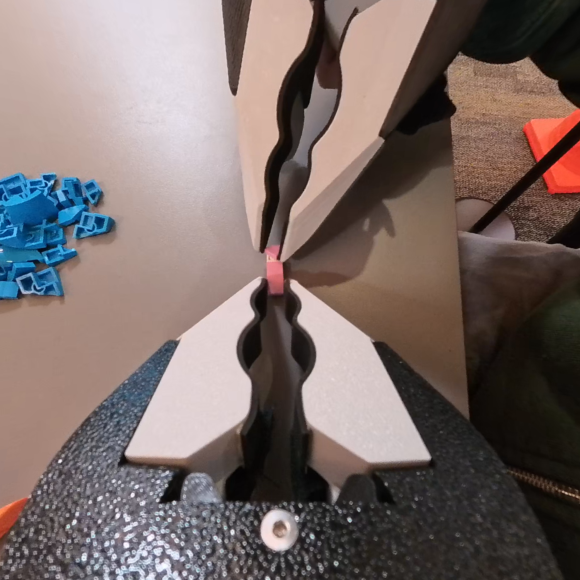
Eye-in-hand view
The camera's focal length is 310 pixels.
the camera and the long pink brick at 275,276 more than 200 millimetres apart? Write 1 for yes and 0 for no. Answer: 0
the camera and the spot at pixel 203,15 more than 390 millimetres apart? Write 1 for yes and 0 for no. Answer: 0
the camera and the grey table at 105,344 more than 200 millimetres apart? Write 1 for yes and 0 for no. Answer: 0
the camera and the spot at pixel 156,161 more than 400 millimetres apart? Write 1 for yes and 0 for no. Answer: 0
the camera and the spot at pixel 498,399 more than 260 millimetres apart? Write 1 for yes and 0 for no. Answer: 0
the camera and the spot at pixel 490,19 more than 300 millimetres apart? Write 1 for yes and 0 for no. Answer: 0
